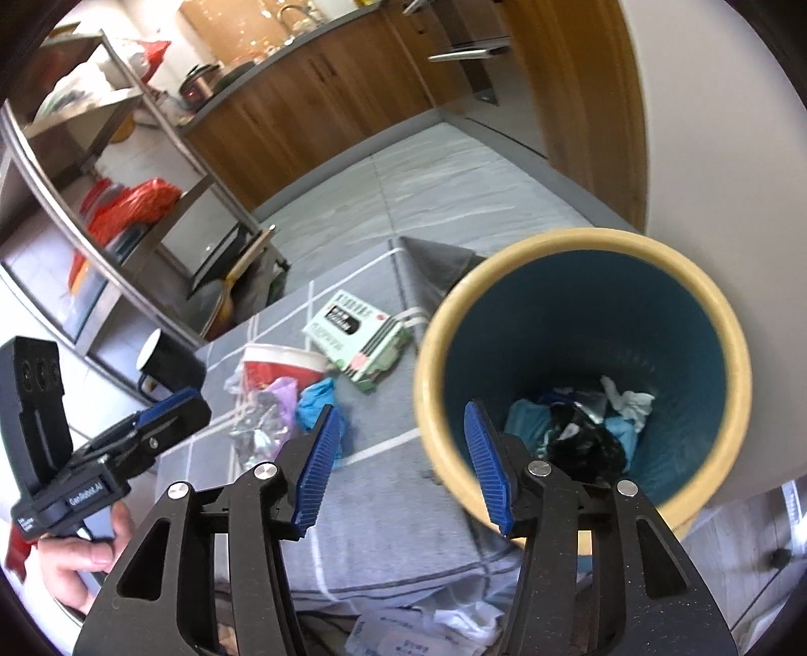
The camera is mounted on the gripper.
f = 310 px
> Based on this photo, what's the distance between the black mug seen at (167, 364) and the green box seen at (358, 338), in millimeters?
348
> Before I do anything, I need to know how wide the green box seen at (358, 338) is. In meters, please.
0.073
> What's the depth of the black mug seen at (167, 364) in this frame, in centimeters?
38.9
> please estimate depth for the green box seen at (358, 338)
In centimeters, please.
30.2
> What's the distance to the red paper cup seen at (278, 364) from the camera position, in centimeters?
29.5
